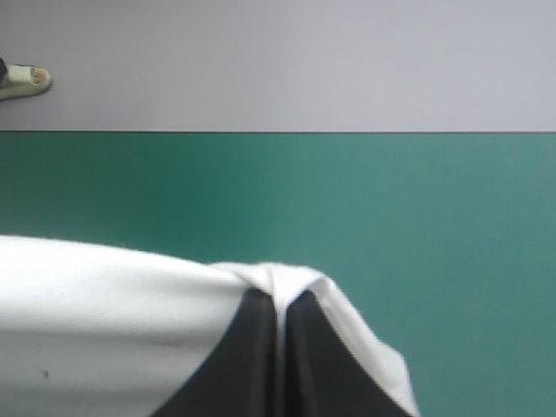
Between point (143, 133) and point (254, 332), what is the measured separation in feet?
2.22

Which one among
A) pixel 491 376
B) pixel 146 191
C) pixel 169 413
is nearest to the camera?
pixel 169 413

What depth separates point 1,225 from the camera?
2.193ft

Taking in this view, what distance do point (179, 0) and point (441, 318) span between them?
1745 mm

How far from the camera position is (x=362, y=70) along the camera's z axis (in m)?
1.64

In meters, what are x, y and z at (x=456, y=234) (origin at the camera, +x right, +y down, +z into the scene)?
(0.201, 0.029, 0.611)

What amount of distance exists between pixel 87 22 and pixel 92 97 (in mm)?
397

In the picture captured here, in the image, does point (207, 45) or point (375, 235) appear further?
point (207, 45)

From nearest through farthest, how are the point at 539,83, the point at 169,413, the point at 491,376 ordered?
1. the point at 169,413
2. the point at 491,376
3. the point at 539,83

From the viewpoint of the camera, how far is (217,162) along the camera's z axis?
0.70 m

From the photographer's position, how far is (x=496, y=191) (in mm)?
637

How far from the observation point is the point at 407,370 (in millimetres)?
529

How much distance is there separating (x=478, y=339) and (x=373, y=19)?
142.4 centimetres

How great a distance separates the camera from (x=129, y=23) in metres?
1.95

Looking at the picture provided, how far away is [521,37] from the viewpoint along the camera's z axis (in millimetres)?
1608

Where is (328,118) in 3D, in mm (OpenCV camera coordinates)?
(148, -263, 1565)

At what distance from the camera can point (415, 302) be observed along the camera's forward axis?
1.870 feet

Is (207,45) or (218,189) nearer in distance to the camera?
(218,189)

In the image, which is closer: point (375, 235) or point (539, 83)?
point (375, 235)

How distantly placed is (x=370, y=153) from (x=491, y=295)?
0.22 metres

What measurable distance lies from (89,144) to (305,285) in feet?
2.21

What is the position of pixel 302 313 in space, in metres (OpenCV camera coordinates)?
(0.005, 0.020, 0.105)

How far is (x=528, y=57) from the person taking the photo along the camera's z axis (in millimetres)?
1564
